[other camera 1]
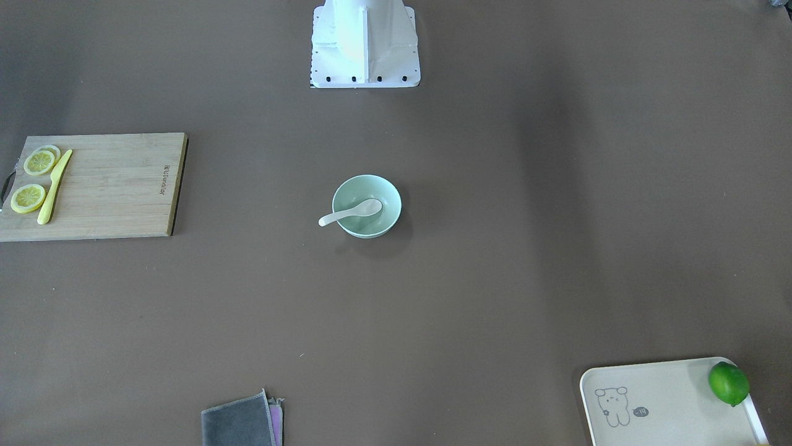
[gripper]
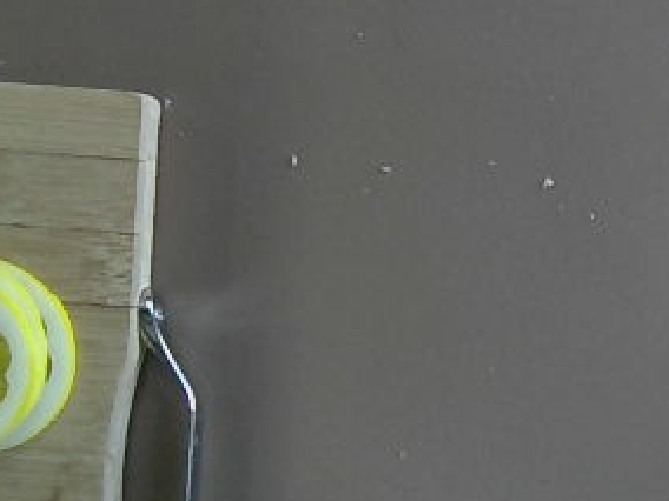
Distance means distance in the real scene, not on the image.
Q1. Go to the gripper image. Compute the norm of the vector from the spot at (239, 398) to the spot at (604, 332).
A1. roughly 11.7 centimeters

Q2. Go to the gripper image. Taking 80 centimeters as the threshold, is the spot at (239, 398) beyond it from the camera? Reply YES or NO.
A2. NO

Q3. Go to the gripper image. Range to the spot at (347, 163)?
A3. roughly 34.5 centimeters

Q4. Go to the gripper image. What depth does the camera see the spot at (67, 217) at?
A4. roughly 33.7 centimeters

